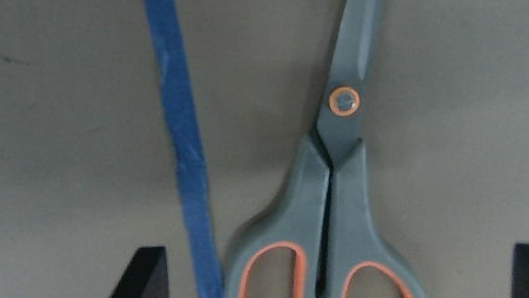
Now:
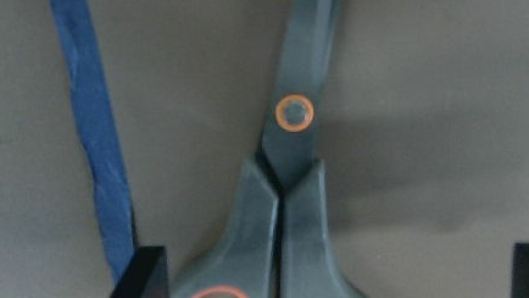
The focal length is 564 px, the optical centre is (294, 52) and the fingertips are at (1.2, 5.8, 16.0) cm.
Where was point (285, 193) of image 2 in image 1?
[335, 166]
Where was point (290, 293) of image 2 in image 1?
[337, 246]
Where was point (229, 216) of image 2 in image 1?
[288, 185]
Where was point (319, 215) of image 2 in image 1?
[362, 183]
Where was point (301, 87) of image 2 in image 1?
[350, 80]
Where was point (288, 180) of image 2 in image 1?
[337, 155]
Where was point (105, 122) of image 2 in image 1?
[187, 111]
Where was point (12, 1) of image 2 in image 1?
[115, 14]
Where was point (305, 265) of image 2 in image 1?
[349, 223]
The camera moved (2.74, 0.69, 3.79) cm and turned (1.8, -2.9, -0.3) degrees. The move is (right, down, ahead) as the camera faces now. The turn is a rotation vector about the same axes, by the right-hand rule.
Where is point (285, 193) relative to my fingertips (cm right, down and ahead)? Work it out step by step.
In image 1: (335, 166)
Lens distortion: small
Without the rotation = (335, 166) rotated by (-1.8, 2.9, 0.3) degrees = (364, 185)
Parallax in x = 364 - 285 = 79 px
Pixels from centre = 364 - 294 = 70 px
Depth = (focal length * move right - pixels from centre * move ahead) / parallax = (564 * 2.74 - 70 * 3.79) / 79 = (1545.36 - 265.3) / 79 = 1280.06 / 79 = 16.2 cm
Right of the camera = (x - centre x) * depth / focal length = (285 - 294) * 16.2 / 564 = -0.3 cm
Down from the camera = (y - centre y) * depth / focal length = (193 - 52) * 16.2 / 564 = 4.0 cm
Offset = (right, down, depth) - fingertips = (-0.3, 4.0, 16.2) - (1.2, 5.8, 16.0) = (-1.5, -1.8, 0.2) cm
Between the fingers? maybe
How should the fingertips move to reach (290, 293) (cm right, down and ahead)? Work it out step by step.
In image 1: (337, 246)
Lens distortion: small
Without the rotation = (337, 246) rotated by (-1.8, 2.9, 0.3) degrees = (365, 267)
Parallax in x = 365 - 290 = 75 px
Pixels from centre = 365 - 294 = 71 px
Depth = (focal length * move right - pixels from centre * move ahead) / parallax = (564 * 2.74 - 71 * 3.79) / 75 = (1545.36 - 269.09) / 75 = 1276.27 / 75 = 17.0 cm
Right of the camera = (x - centre x) * depth / focal length = (290 - 294) * 17.0 / 564 = -0.1 cm
Down from the camera = (y - centre y) * depth / focal length = (293 - 52) * 17.0 / 564 = 7.3 cm
Offset = (right, down, depth) - fingertips = (-0.1, 7.3, 17.0) - (1.2, 5.8, 16.0) = (-1.3, 1.5, 1.0) cm
Between the fingers? maybe
